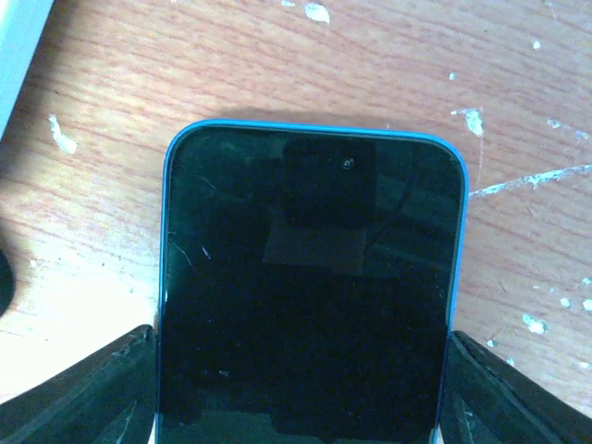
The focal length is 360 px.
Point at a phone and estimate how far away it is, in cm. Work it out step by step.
Pixel: (313, 238)
Edges: (160, 280), (454, 290)
Apparent size = √((454 - 160)² + (290 - 280)²) = 294 px
True size ≈ 7.1 cm
Distance = focal length · true size / apparent size = 360 · 7.1 / 294 = 8.7 cm
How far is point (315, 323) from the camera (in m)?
0.088
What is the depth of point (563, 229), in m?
0.094
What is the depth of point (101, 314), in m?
0.097
